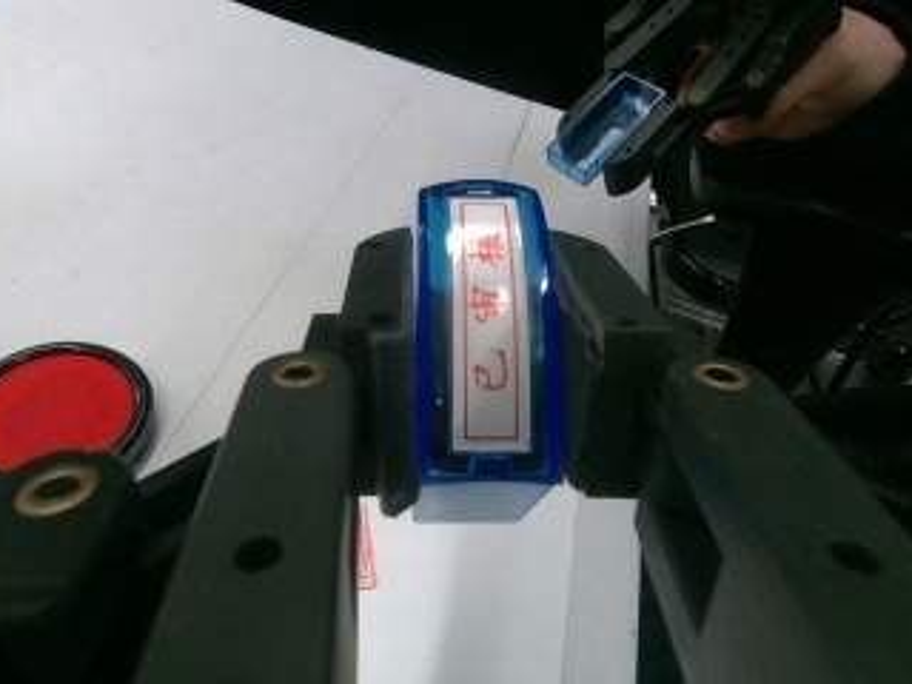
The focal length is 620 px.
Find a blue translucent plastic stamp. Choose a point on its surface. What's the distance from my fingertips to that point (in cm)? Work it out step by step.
Where the fingertips would meet: at (460, 315), depth ≈ 10.8 cm
Blue translucent plastic stamp: at (488, 374), depth ≈ 8.2 cm
Ahead = object depth - fingertip depth = 8.2 - 10.8 = -2.6 cm
Right of the fingertips ≈ 0.3 cm
Down from the fingertips ≈ 0.9 cm
Distance = √(ahead² + right² + down²) = √((-2.6)² + 0.3² + 0.9²) = 2.8 cm
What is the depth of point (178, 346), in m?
0.280
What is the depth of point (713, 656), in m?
0.064
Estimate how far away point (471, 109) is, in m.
0.481
